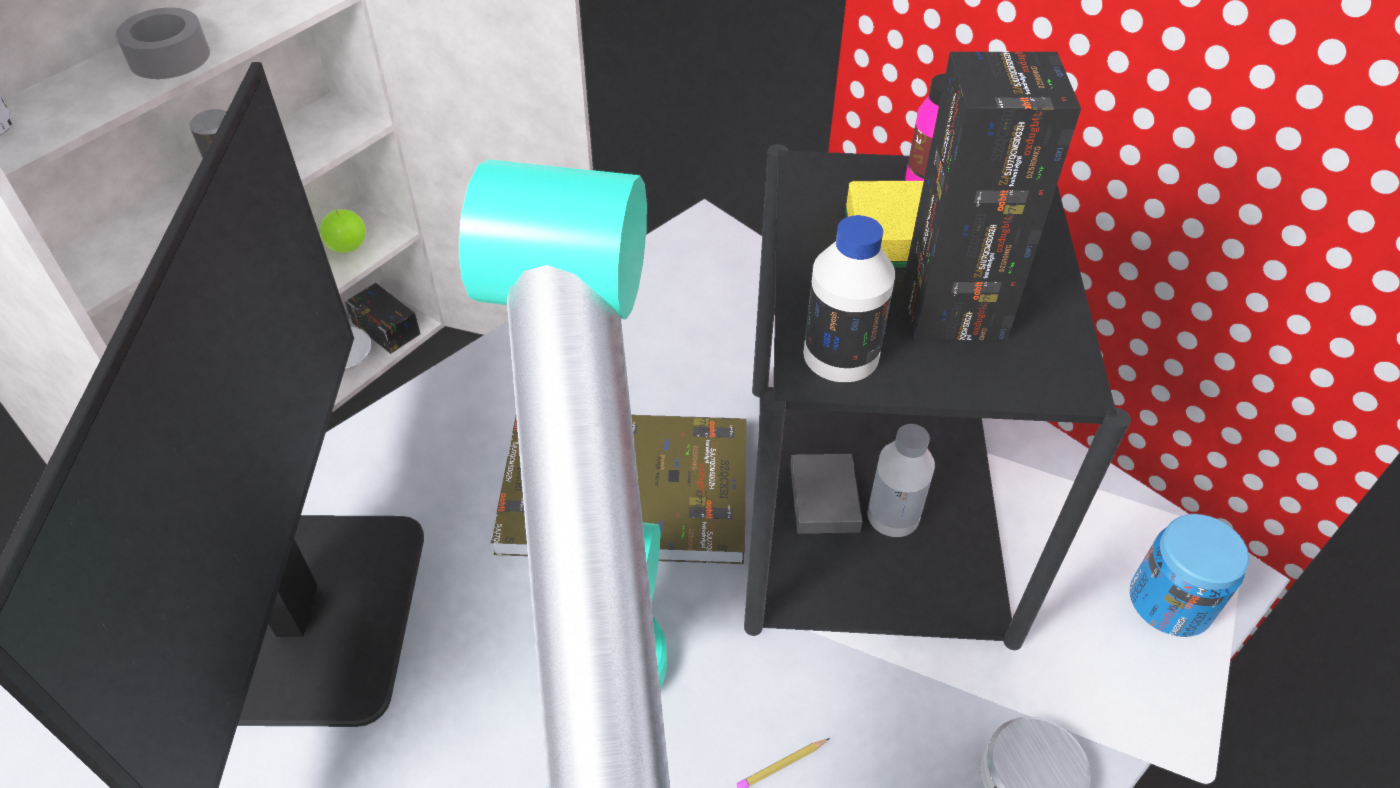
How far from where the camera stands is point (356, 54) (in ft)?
5.977

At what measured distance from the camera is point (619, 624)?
0.528m

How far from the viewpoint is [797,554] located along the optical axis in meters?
1.056

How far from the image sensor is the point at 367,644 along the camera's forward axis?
987mm

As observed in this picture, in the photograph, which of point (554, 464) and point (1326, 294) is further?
point (1326, 294)

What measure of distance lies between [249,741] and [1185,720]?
82.5cm

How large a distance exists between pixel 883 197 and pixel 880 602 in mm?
390

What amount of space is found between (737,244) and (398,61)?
0.781 meters

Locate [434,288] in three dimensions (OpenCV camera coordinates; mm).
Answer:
(-542, -215, 2192)

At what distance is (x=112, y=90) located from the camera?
152.1 cm

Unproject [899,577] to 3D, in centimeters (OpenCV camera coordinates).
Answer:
(19.3, 17.8, 104.0)

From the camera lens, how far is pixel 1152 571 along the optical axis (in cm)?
98.1

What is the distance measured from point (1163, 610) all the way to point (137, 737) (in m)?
0.840

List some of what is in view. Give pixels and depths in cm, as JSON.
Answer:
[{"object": "box", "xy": [825, 494], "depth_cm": 107.9}, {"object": "jar", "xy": [1189, 575], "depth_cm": 94.2}]

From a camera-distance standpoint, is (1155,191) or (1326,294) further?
(1155,191)

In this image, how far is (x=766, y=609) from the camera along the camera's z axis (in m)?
1.016

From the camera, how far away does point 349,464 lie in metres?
1.136

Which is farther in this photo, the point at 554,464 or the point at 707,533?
the point at 707,533
